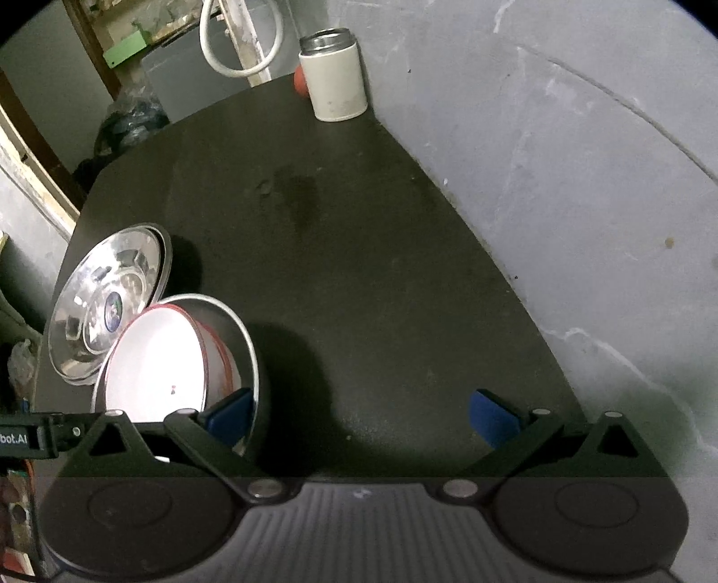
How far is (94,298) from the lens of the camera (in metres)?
0.253

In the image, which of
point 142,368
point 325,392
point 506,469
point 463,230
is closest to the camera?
point 506,469

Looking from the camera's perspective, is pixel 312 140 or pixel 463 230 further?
pixel 312 140

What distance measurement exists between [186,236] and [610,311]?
33.6 cm

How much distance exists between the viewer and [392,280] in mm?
219

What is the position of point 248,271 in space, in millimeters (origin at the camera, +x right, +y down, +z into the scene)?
(-88, -29, 244)

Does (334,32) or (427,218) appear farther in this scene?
(334,32)

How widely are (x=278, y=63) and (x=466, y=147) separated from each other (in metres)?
0.721

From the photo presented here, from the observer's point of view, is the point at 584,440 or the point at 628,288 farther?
the point at 628,288

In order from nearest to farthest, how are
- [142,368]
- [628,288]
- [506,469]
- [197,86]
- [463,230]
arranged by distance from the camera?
[506,469]
[628,288]
[142,368]
[463,230]
[197,86]

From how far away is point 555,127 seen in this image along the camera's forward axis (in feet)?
0.358

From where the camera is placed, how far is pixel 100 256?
25.8 centimetres

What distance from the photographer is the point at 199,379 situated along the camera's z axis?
12.3 cm

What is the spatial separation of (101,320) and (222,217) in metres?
0.156

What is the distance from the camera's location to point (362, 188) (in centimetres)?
27.1

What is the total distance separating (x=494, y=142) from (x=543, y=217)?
5.2 cm

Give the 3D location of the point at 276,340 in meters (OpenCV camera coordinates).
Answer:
(-0.056, 0.021, 0.210)

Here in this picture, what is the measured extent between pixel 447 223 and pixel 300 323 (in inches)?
5.05

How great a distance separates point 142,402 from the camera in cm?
12.7

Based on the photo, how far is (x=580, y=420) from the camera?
0.151 meters

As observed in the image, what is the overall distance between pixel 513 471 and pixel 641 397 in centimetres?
10.8

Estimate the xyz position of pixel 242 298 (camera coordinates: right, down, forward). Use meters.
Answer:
(-0.088, -0.008, 0.232)

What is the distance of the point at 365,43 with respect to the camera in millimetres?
258
